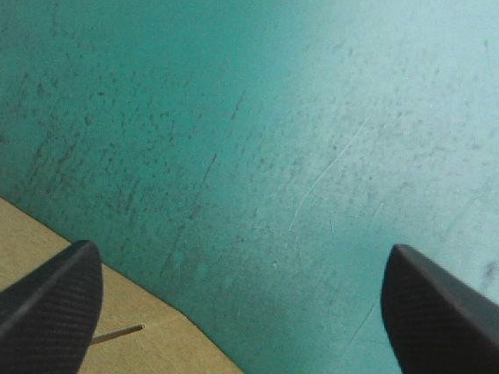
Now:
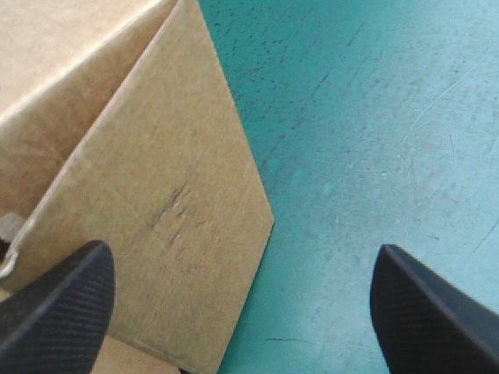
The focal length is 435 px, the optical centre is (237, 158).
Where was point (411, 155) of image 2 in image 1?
[297, 244]
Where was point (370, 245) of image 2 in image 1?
[266, 337]
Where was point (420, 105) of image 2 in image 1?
[303, 188]
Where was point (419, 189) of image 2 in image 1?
[306, 279]
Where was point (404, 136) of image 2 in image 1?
[291, 223]
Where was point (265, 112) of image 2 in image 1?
[163, 200]
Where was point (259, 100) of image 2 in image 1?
[156, 187]
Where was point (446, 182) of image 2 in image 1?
[327, 271]
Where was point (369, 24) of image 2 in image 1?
[251, 90]
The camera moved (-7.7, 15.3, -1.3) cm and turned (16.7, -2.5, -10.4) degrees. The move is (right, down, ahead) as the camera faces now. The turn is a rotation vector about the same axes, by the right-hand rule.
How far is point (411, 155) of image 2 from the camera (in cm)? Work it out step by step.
Match in image 1: (297, 244)
Lens distortion: small
Corrected for the turn = (297, 244) rotated by (-16.7, 2.5, 10.4) degrees = (293, 402)
Parallax in y = 402 - 155 = 247 px
Pixels from centre = 402 - 158 = 244 px
Depth = (focal length × move down - pixels from centre × move ahead) / parallax = (435 × 15.3 - 244 × (-1.3)) / 247 = (6655.5 - (-317.2)) / 247 = 6972.7 / 247 = 28.2 cm
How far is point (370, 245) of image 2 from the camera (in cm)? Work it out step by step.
Match in image 1: (266, 337)
Lens distortion: small
Corrected for the turn = (266, 337) rotated by (-16.7, 2.5, 10.4) degrees = (240, 516)
Parallax in y = 516 - 245 = 271 px
Pixels from centre = 516 - 158 = 358 px
Depth = (focal length × move down - pixels from centre × move ahead) / parallax = (435 × 15.3 - 358 × (-1.3)) / 271 = (6655.5 - (-465.4)) / 271 = 7120.9 / 271 = 26.3 cm
